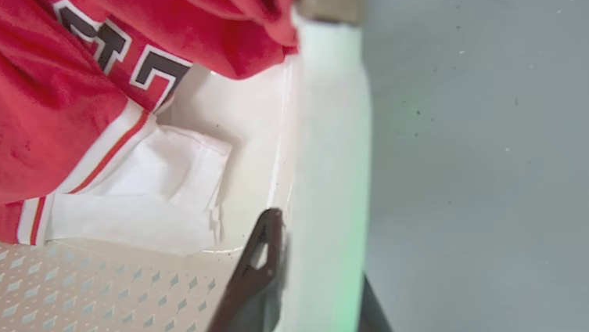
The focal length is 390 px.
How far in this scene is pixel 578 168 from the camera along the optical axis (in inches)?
8.50

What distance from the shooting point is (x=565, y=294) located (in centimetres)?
23.4

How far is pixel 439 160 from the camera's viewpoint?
0.746 feet

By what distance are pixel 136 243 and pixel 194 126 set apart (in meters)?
0.091

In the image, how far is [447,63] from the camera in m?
0.214

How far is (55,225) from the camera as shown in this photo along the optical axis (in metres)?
0.251

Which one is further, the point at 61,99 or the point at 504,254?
the point at 504,254

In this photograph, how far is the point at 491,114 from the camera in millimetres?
217

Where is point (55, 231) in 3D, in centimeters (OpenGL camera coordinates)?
(-16.1, -4.4, -25.5)

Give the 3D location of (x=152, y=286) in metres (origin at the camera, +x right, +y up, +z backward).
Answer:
(-0.087, -0.073, -0.229)

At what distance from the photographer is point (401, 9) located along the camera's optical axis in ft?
0.689

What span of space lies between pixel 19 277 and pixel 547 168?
32.3 cm

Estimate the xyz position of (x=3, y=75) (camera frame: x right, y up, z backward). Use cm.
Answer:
(-12.7, 4.0, -16.9)

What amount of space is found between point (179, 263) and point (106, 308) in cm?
4.9

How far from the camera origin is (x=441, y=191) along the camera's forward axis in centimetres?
23.2

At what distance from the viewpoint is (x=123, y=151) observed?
8.15 inches

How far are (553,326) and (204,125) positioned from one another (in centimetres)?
25.3

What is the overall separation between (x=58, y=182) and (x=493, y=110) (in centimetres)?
23.7

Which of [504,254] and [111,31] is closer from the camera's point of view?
[111,31]

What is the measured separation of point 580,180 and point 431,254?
0.304ft
